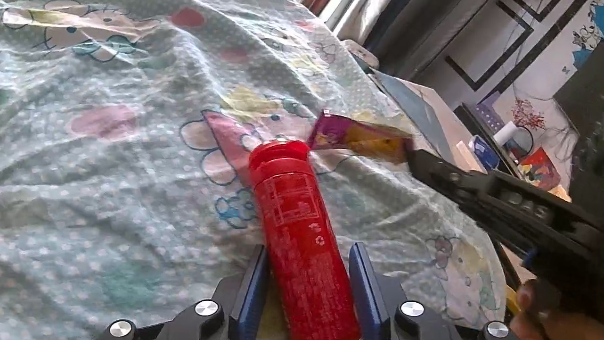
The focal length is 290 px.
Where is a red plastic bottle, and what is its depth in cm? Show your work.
Pixel: (302, 246)
Edges: (269, 256), (335, 239)
Span in the image = sqrt((335 - 269)^2 + (256 - 239)^2) = 68 px
Actual span ≈ 2.7 cm
Distance from the camera = focal length * actual span / span in the image = 290 * 2.7 / 68 = 11.5 cm
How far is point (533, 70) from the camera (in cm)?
164.1
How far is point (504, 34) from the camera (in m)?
1.73
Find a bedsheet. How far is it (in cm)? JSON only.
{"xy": [100, 103], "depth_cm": 12.0}
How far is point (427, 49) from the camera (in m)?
1.97
